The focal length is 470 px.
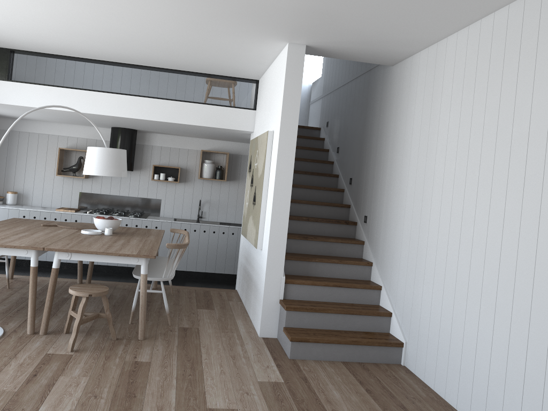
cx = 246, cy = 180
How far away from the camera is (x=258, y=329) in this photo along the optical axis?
4.60 m

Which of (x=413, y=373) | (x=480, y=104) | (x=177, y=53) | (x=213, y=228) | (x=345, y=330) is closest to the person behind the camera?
(x=480, y=104)

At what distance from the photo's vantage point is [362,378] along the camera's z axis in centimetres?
376

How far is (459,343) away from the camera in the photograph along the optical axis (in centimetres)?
339

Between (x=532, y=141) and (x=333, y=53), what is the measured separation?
234 cm

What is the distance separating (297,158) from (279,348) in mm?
2935

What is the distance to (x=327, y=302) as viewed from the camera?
4.61 metres

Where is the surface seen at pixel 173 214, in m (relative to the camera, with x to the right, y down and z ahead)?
(-1.24, 0.59, 8.05)

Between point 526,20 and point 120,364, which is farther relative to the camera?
point 120,364

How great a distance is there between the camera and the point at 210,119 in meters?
6.23

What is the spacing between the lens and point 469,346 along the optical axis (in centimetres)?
329

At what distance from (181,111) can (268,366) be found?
3523 mm

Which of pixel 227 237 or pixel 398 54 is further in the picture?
pixel 227 237

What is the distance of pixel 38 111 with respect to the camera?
6308 millimetres

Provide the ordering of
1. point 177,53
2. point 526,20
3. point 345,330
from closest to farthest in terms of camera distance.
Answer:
point 526,20, point 345,330, point 177,53

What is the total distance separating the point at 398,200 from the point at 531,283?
187 centimetres

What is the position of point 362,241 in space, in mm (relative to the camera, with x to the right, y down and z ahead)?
(1292, 679, 5266)

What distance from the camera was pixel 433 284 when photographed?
3.81 metres

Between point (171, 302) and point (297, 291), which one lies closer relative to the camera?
point (297, 291)

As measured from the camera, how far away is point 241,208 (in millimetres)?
8203

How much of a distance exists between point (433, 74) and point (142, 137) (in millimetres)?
5136

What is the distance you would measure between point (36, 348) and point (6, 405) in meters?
0.93

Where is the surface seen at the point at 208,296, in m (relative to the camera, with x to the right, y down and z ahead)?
(-0.47, 1.46, 5.91)
